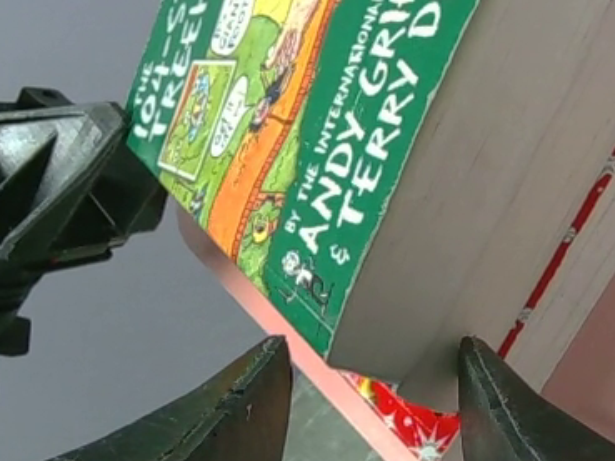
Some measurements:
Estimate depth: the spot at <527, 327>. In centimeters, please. Around 14.9 centimeters.
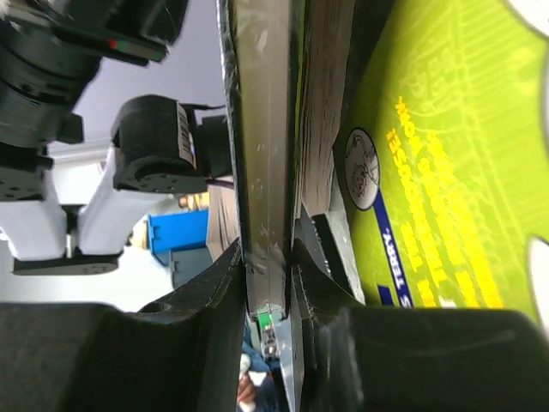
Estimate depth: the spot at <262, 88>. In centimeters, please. Around 7.3 centimeters.
